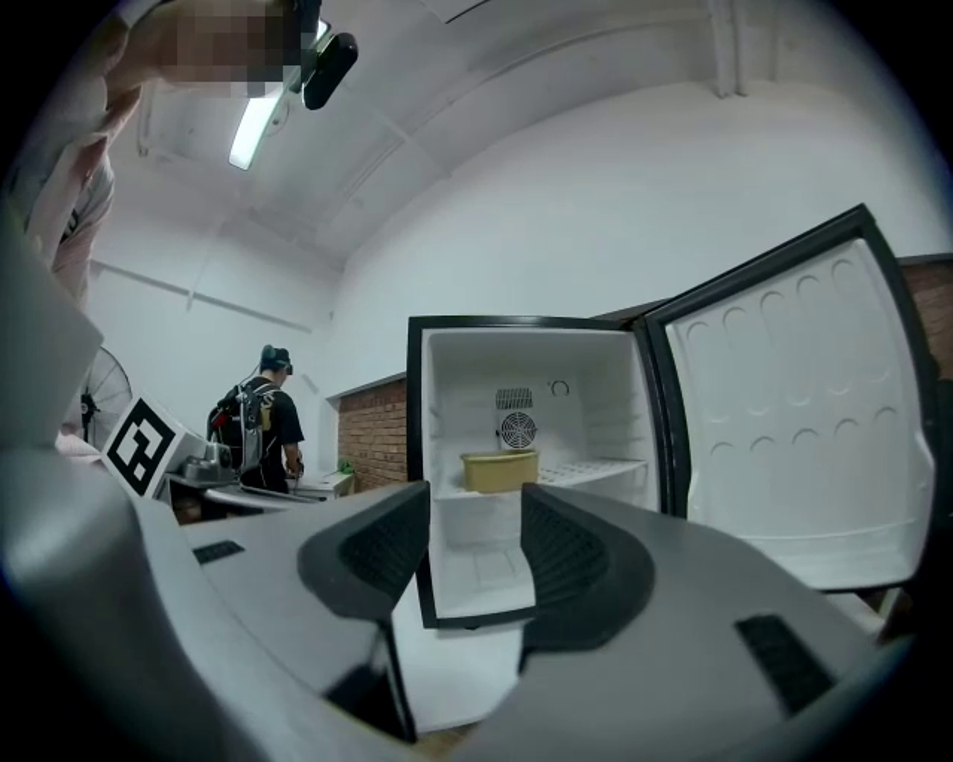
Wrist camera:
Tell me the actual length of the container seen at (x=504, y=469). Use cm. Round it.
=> Around 10 cm long.
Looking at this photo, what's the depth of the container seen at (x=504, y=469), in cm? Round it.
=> That's 30 cm.
